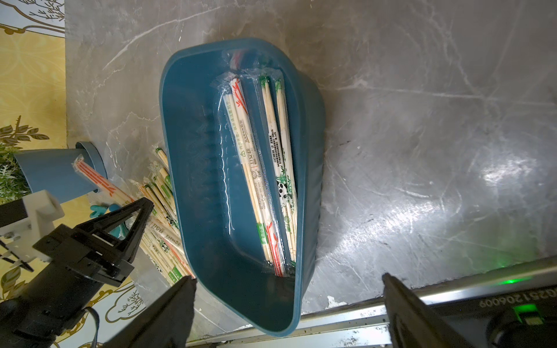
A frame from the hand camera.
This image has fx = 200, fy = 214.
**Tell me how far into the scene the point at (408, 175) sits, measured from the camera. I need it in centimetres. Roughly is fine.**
about 16 cm

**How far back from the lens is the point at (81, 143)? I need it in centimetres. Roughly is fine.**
about 49 cm

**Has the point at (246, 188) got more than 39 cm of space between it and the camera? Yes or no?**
no

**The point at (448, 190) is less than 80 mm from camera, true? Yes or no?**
no

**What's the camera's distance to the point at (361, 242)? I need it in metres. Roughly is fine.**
about 0.19 m

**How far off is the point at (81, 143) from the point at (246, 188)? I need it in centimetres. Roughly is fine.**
about 53 cm

